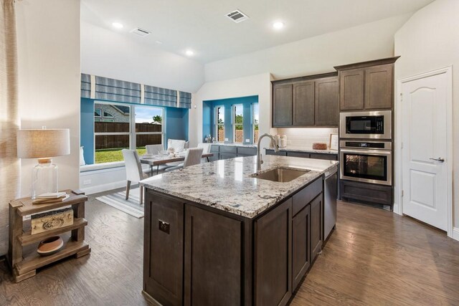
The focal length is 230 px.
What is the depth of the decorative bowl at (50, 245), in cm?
233.8
